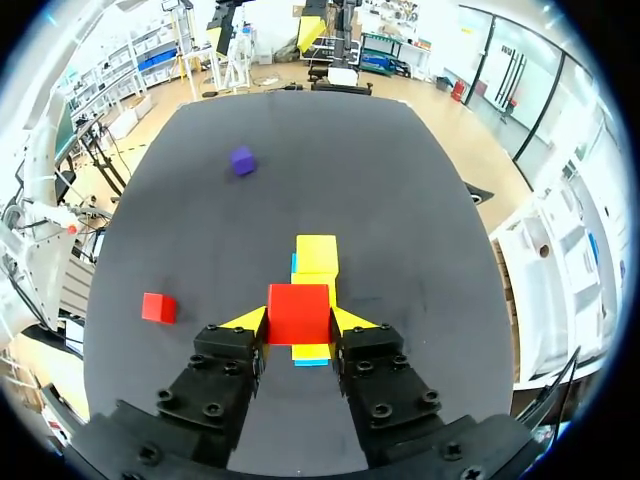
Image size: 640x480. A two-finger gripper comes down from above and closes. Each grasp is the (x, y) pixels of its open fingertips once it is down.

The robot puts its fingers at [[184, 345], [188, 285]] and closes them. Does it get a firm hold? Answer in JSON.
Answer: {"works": false, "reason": "misses"}

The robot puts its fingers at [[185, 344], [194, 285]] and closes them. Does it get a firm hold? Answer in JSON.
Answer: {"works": false, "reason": "misses"}

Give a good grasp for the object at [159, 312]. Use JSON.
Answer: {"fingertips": [[141, 305], [189, 316]]}

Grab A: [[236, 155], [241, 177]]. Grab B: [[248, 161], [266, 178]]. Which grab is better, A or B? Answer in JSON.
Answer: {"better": "A", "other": "finger_hits_object"}

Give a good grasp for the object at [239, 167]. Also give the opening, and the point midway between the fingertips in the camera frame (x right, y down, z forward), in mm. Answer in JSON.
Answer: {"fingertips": [[227, 169], [259, 160]], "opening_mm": 53, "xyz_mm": [-100, -108, 313]}

